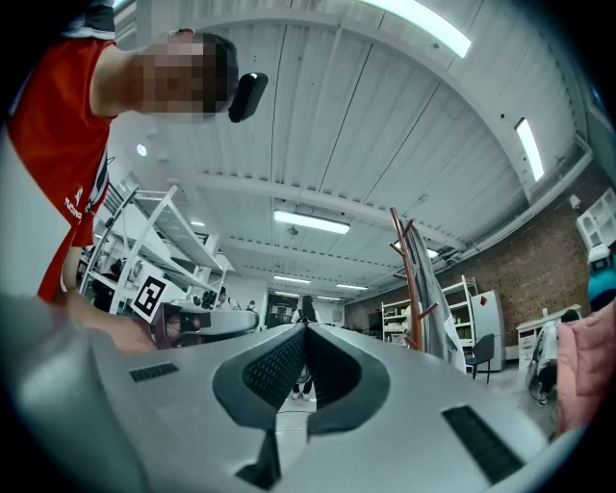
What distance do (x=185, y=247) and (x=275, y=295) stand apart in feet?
13.572

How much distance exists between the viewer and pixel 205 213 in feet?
7.958

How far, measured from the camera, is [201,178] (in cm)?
179.3

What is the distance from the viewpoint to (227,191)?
84.52 inches

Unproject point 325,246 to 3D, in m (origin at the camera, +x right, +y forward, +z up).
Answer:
(0.381, 3.330, 0.018)

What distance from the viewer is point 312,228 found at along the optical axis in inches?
111.18

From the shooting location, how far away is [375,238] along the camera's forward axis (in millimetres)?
2852

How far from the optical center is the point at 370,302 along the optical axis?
519.4 centimetres

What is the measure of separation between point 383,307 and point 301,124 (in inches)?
206.06

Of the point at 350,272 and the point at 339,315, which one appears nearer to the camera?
the point at 350,272

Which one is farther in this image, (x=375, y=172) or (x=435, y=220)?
(x=435, y=220)

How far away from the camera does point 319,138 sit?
1387 mm

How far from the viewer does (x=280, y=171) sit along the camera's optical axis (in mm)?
1818

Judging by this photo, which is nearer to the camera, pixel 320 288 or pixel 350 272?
pixel 350 272

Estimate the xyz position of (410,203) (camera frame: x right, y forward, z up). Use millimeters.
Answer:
(1597, 1980, 682)

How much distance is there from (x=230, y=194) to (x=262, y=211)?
0.627 m

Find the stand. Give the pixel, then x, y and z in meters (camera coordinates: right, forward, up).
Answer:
(410, 280), at (0.413, 0.518, -0.138)

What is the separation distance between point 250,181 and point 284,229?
123.4 cm
